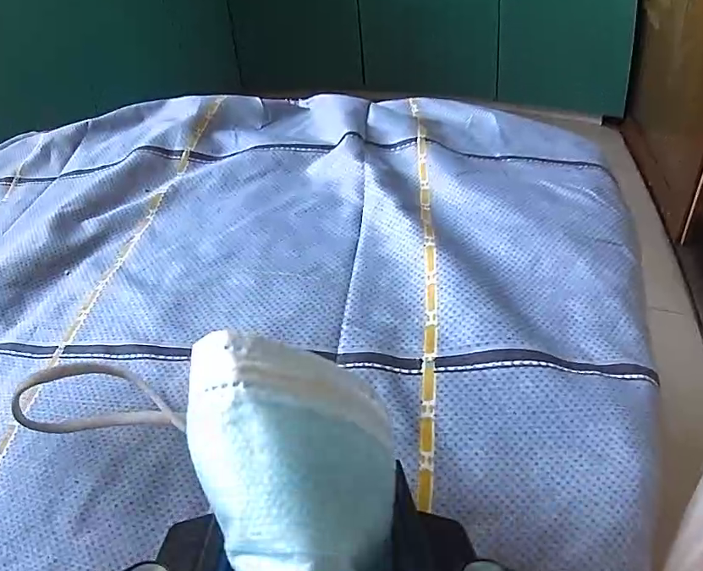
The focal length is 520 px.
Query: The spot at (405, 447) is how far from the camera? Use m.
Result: about 0.159 m
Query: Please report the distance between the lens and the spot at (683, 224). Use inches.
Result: about 40.3 in
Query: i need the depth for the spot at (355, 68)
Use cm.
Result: about 160.2 cm
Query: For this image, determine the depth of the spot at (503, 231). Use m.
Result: about 0.240 m
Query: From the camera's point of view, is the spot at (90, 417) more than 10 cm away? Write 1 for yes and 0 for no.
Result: 1
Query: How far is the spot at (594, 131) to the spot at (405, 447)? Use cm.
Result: about 161.6 cm
